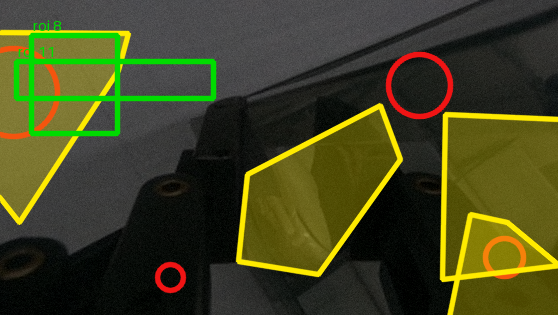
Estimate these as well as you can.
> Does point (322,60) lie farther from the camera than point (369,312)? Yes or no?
yes
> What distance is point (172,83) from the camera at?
approximately 20.7 centimetres
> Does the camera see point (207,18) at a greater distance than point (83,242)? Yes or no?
yes
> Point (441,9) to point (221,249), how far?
approximately 28.2 centimetres
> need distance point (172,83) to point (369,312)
approximately 15.7 centimetres
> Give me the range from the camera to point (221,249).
approximately 8.8 centimetres
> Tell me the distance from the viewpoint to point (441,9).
approximately 29.4 centimetres
